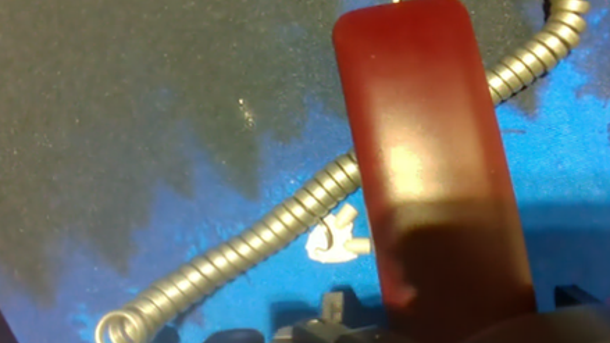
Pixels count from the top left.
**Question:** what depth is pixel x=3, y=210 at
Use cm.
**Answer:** Approx. 23.6cm.

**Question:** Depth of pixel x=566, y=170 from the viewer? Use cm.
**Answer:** Approx. 23.2cm.

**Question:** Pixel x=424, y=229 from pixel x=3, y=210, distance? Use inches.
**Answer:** Approx. 6.0in.

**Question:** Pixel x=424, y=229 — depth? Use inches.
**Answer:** Approx. 7.9in.

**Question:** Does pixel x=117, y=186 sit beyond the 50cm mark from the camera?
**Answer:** No.

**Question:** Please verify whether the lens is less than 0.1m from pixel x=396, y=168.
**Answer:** No.

